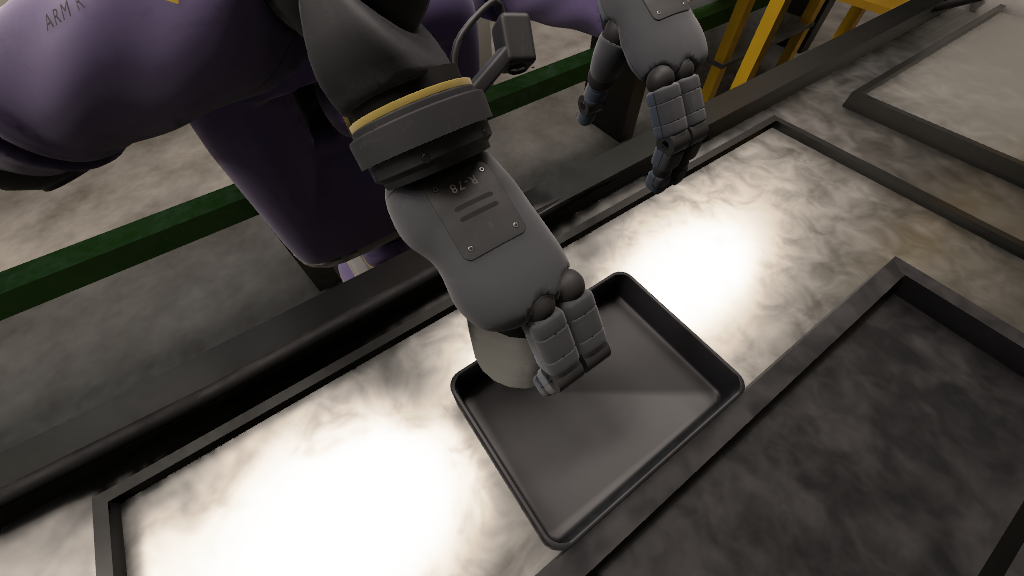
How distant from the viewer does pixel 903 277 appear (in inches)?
21.90

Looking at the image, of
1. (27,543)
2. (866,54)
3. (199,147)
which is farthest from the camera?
(199,147)

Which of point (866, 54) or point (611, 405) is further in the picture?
point (866, 54)

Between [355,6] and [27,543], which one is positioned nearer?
[355,6]

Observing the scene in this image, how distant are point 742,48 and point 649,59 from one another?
2652 millimetres

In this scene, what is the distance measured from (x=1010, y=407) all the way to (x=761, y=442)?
12.84 inches

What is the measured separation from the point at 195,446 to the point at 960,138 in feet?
4.727

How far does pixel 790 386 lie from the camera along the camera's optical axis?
499mm

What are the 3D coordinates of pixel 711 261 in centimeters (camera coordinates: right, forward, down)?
(33.4, 63.9, -4.4)

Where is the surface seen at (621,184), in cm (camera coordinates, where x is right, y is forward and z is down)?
(21.9, 76.2, -20.7)

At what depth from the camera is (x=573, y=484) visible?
0.449 metres

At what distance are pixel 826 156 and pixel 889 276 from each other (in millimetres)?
362

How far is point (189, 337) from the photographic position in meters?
1.560

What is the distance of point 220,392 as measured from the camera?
1.597ft

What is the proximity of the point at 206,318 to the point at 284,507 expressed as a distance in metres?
1.555

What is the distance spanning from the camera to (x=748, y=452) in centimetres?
45.5

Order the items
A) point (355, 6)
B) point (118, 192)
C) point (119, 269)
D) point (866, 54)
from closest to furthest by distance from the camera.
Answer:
point (355, 6) < point (866, 54) < point (119, 269) < point (118, 192)

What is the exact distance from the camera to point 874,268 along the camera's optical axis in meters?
0.624

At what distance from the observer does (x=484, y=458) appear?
0.472m

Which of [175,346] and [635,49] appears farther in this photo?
[175,346]

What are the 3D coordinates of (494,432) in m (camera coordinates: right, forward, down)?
(-0.022, 0.484, 0.183)

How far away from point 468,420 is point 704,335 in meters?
0.363

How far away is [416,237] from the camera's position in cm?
17.2
